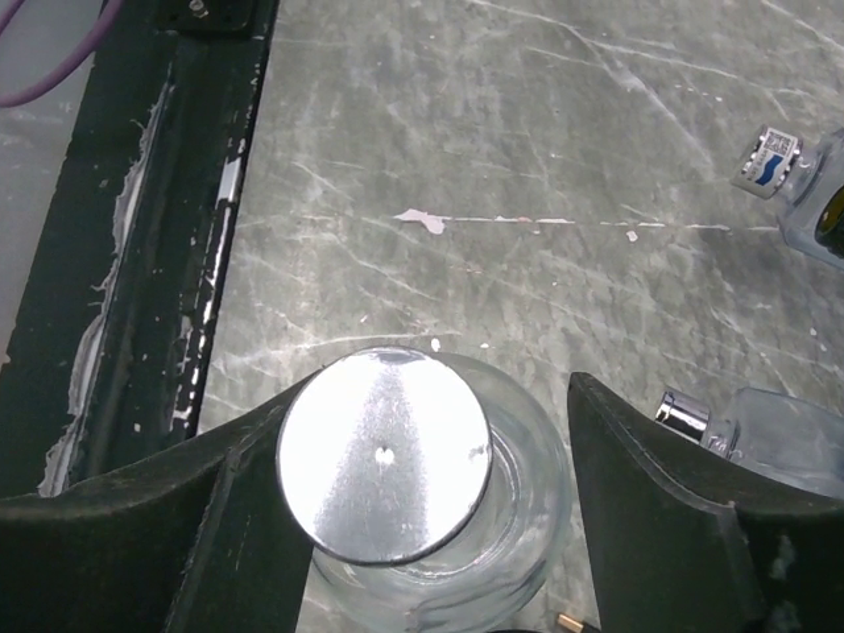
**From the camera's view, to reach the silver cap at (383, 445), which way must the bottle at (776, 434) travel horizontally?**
left

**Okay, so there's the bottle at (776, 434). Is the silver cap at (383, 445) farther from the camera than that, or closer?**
closer

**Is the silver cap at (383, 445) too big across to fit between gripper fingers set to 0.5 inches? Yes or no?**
Yes

